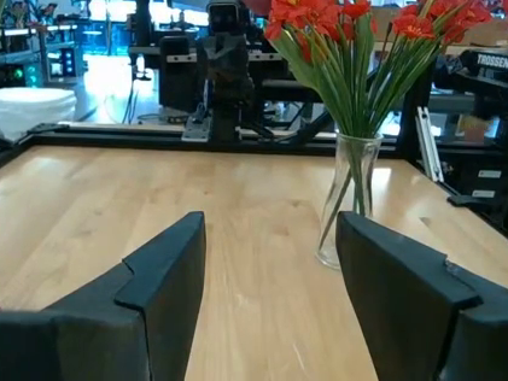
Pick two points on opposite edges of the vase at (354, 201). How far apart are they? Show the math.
Real size ≈ 4.6 cm
Endpoints: (327, 197), (371, 205)
Size in the image = √((371 − 327)² + (205 − 197)²) = 45 px
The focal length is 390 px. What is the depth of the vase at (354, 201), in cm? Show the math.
Distance = focal length × real size / size in the image = 390 × 4.6 / 45 = 39.9 cm
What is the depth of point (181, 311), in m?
0.078
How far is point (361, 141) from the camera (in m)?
0.379
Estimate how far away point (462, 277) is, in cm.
6.8
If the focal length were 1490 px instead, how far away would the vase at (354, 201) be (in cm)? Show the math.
Distance = focal length × real size / size in the image = 1490 × 4.6 / 45 = 152.3 cm
